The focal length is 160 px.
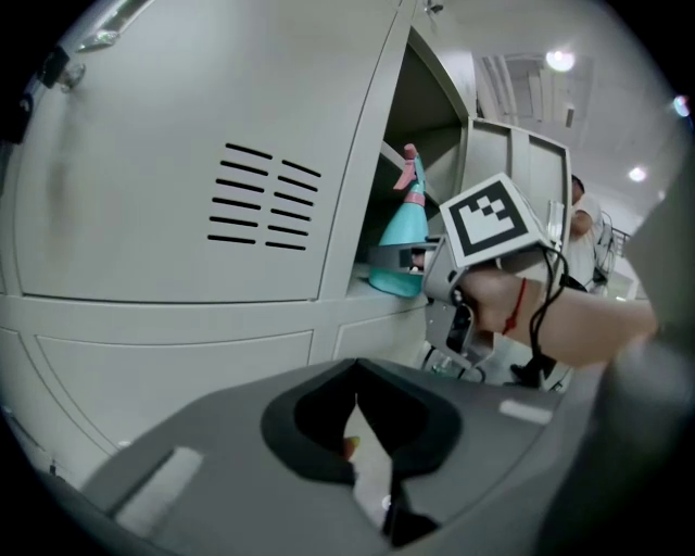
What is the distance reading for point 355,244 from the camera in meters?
0.147

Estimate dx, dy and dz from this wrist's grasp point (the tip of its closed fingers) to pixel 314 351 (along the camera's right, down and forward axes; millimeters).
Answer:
(-43, 21, 45)

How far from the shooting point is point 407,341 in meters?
0.300

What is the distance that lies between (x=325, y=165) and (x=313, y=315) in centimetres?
12.2

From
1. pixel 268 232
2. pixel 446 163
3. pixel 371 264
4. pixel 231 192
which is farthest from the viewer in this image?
pixel 446 163

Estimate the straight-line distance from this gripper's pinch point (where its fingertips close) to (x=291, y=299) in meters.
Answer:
0.066

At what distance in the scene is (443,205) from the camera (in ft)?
0.442

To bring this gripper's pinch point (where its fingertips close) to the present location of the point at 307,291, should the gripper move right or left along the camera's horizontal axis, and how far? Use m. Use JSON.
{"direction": "left", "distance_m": 0.042}

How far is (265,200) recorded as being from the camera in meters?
0.091

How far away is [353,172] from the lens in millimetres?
121

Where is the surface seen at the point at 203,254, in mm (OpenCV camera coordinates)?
(-86, -13, 77)

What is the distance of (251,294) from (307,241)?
5.5 centimetres

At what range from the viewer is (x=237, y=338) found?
0.340 feet

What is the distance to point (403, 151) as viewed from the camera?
42.3 cm

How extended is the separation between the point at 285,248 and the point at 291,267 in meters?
0.015

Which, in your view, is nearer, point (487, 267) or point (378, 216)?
point (487, 267)

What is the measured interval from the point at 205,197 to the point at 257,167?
0.035m

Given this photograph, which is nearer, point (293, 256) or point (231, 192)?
point (231, 192)

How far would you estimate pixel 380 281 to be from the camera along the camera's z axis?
0.216m

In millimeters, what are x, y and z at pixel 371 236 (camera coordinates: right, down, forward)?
(72, -133, 515)

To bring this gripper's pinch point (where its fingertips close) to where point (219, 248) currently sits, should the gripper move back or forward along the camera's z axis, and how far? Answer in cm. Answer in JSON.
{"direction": "back", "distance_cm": 2.7}

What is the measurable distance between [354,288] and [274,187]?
0.470 feet

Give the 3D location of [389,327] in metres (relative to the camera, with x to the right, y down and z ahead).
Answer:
(0.059, 0.074, 0.233)

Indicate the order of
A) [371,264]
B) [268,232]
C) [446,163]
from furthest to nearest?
[446,163], [371,264], [268,232]

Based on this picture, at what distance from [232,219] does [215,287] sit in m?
0.043

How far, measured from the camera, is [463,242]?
11.7 cm

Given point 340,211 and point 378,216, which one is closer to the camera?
point 340,211
